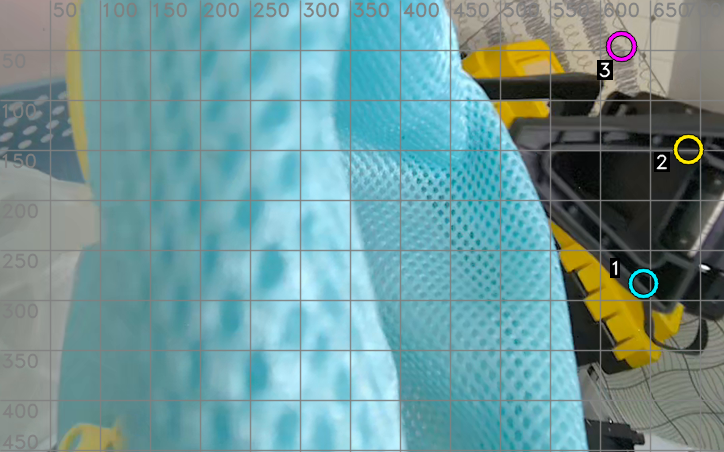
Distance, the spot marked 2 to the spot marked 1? Approx. 4.6 centimeters
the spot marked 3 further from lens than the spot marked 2 Yes
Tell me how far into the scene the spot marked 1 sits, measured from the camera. Approx. 19.2 centimeters
